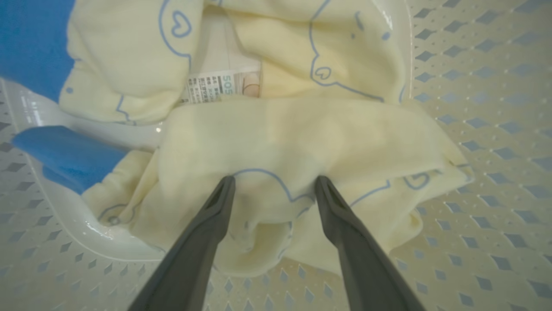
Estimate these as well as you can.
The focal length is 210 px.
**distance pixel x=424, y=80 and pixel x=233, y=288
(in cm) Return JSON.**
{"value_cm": 19.9}

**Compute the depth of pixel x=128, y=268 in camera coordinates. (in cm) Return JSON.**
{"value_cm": 14.1}

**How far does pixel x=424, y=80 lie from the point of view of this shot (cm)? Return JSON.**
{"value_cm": 15.2}

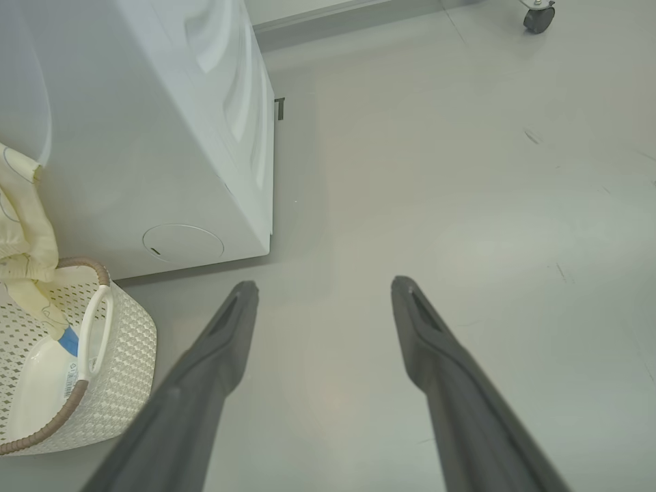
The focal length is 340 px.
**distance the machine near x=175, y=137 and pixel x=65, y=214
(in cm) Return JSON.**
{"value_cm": 20.0}

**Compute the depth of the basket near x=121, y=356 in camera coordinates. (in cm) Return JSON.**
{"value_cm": 40.2}

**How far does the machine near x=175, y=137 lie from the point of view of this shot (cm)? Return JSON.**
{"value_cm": 32.5}

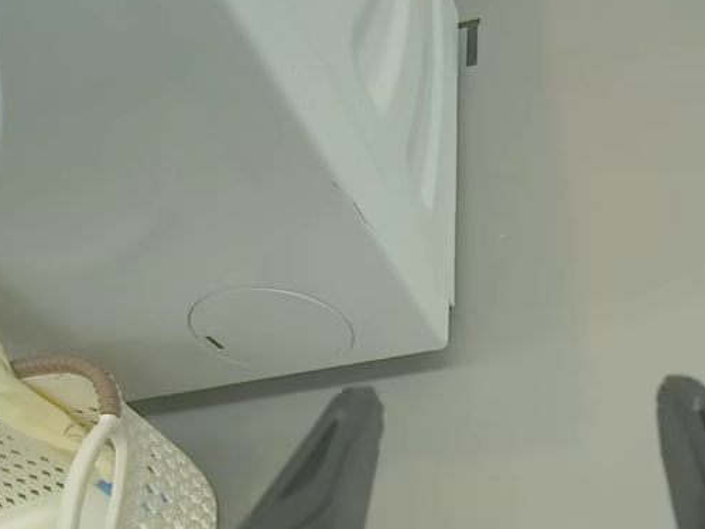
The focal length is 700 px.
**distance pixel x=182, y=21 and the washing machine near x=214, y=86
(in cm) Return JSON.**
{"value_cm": 3.4}

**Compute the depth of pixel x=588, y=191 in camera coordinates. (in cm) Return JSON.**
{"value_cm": 56.7}

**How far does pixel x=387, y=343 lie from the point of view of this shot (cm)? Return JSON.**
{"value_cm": 50.7}

